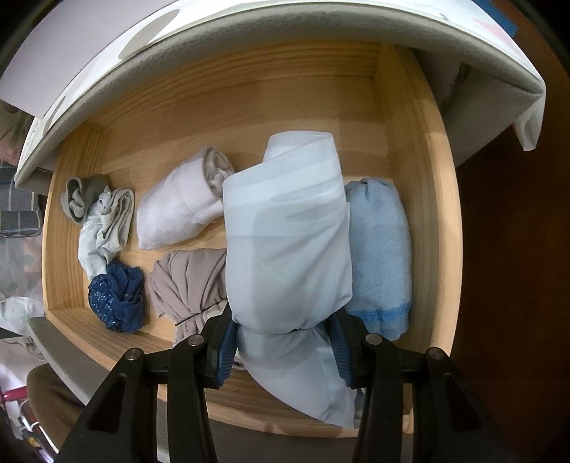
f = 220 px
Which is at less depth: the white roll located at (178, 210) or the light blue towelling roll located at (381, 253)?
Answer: The light blue towelling roll is the nearer one.
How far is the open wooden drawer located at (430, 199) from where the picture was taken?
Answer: Looks like 4 inches.
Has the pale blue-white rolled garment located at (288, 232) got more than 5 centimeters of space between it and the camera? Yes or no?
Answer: yes
